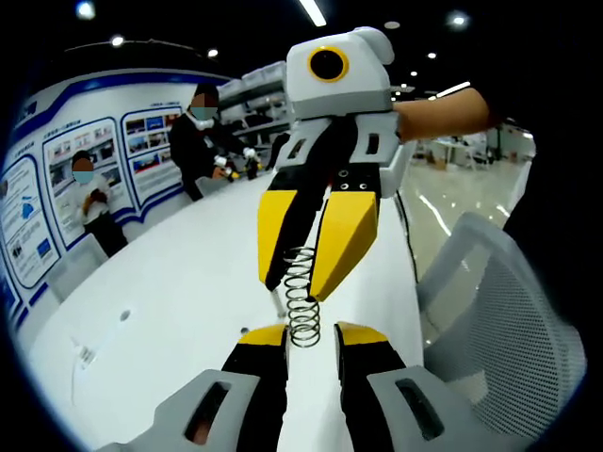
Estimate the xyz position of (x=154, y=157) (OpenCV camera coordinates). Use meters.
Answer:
(-1.771, -0.853, 1.705)

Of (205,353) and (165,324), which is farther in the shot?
(165,324)

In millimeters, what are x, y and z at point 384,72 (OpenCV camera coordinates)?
(54, -110, 99)

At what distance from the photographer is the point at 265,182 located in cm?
133.2

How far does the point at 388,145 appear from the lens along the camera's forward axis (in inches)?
3.90

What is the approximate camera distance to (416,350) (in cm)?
20.7

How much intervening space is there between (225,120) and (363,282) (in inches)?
130.44

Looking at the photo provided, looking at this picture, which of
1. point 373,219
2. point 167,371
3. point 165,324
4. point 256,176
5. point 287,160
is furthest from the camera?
point 256,176

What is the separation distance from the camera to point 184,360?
22.5 centimetres

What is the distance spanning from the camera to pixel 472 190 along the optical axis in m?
2.61

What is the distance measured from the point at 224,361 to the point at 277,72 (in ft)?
8.59

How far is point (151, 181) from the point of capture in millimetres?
1710

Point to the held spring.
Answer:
[303,299]

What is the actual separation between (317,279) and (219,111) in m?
3.41

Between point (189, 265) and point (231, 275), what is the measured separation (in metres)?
0.17

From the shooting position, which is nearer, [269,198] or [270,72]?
[269,198]

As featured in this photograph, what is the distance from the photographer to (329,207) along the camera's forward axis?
85 millimetres

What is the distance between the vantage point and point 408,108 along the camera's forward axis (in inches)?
7.11
